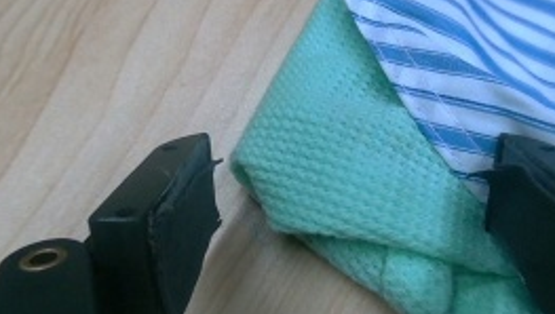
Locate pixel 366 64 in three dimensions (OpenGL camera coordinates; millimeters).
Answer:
(20, 21, -103)

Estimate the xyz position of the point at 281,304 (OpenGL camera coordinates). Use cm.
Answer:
(0.1, -3.3, -10.3)

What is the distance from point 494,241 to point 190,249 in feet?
0.192

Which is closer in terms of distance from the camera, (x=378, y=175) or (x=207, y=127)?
(x=378, y=175)

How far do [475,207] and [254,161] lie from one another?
46 millimetres

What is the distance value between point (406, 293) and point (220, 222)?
46 mm

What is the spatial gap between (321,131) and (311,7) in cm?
6.4

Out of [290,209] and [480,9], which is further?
[480,9]

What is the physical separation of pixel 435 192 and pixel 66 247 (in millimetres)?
66

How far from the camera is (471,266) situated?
3.40 inches

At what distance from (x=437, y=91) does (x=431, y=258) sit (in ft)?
0.118

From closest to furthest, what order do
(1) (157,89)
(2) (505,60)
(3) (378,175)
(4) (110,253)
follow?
(4) (110,253)
(3) (378,175)
(2) (505,60)
(1) (157,89)

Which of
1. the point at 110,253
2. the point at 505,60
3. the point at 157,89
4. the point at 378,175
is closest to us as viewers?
the point at 110,253

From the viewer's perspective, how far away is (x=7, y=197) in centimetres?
11.8

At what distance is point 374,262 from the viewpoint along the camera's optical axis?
8.9 centimetres

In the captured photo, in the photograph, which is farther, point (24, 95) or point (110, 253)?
point (24, 95)

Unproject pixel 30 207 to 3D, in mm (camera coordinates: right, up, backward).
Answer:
(-60, -13, -117)

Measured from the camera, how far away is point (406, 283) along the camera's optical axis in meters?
0.087

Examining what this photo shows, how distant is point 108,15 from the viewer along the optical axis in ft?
0.474

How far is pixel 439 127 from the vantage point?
9.4cm

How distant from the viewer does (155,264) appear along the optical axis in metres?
0.068

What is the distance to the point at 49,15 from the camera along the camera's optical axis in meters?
0.145

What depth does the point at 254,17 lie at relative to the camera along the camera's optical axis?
5.58 inches
